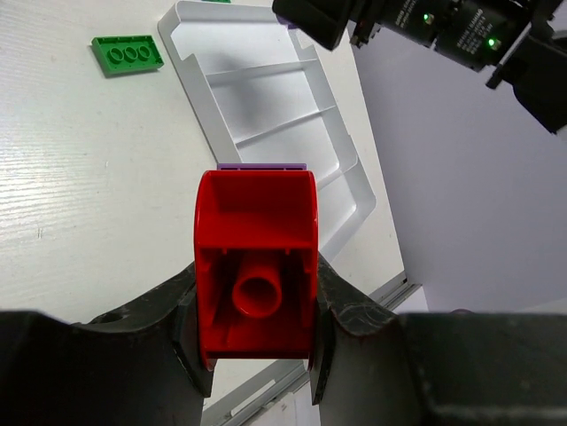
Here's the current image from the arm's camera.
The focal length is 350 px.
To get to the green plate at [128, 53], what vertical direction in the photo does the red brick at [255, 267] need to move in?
Up
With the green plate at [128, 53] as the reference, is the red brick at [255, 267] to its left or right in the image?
Right
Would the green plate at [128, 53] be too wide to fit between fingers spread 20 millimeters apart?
Yep
